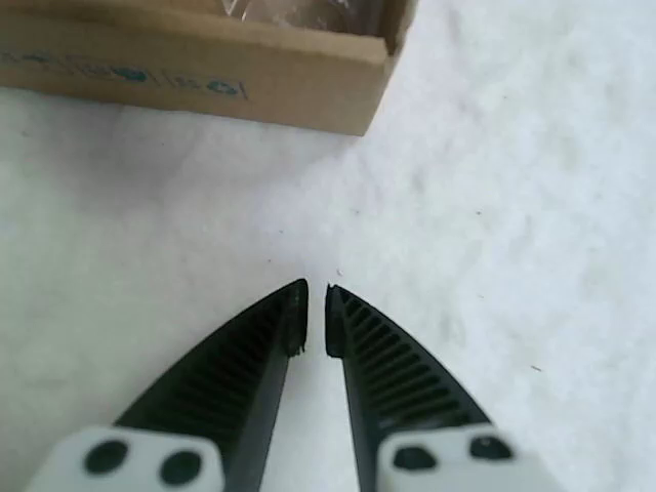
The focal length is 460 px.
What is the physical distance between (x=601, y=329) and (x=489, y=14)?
0.348 ft

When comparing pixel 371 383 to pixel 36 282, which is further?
pixel 36 282

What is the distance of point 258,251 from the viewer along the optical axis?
0.146 meters

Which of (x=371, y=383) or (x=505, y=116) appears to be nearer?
(x=371, y=383)

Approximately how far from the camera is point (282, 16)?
6.10 inches

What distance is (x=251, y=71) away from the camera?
11.0 centimetres

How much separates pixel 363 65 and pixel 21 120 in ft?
0.392

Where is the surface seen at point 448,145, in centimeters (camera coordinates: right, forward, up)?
(3.5, 14.7, 3.2)

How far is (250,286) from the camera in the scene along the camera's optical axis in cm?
14.5

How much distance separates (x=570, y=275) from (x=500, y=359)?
0.112 feet

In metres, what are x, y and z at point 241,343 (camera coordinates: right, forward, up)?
(-0.022, 0.107, -0.023)

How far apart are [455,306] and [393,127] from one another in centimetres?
6.0

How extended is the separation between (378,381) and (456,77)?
10.3 centimetres

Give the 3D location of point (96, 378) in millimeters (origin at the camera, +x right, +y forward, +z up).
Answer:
(-74, 143, -41)

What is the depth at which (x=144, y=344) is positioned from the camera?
5.66 inches

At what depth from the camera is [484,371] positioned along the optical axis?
144 mm

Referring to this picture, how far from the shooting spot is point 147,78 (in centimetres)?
12.3

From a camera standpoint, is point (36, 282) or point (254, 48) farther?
point (36, 282)

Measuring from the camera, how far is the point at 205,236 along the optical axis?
146 millimetres

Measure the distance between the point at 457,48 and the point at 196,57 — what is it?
0.281 feet

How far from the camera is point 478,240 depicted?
145mm
